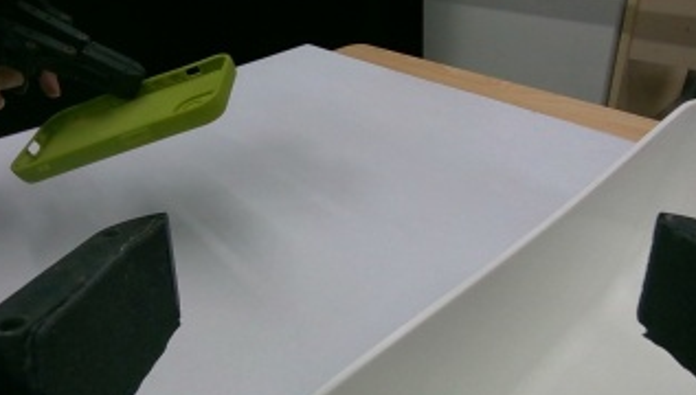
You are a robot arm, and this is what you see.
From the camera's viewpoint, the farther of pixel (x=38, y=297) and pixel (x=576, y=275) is pixel (x=576, y=275).
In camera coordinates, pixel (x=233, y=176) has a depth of 0.42 m.
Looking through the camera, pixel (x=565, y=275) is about 0.21 m away.
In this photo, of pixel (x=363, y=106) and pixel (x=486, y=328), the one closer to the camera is pixel (x=486, y=328).
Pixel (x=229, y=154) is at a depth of 0.46 m.
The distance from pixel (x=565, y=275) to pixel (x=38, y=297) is 0.20 m.
